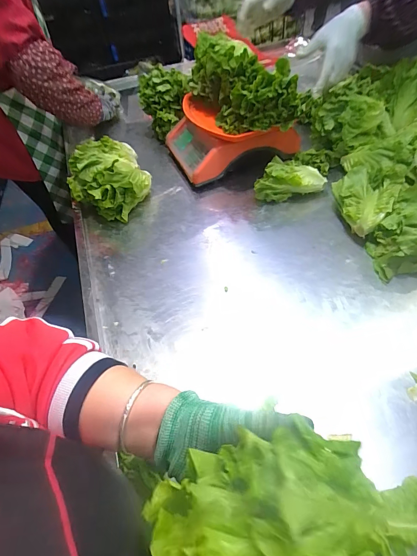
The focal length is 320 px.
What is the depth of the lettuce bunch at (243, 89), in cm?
72.0
